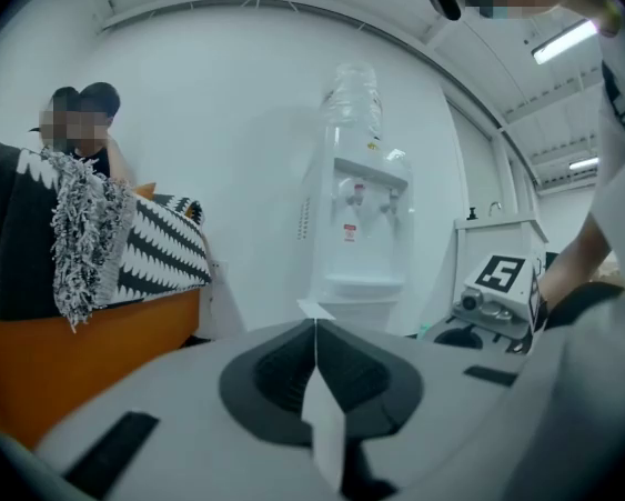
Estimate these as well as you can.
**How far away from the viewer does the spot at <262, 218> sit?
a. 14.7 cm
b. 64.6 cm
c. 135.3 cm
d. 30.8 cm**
b

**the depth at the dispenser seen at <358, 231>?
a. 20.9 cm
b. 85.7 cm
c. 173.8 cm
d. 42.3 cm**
d

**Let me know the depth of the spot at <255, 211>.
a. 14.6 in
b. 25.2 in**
b

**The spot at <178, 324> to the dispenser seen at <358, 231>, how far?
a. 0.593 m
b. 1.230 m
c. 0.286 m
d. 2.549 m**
a

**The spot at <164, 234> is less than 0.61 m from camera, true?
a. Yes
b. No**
a

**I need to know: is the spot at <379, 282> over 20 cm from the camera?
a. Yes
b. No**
a

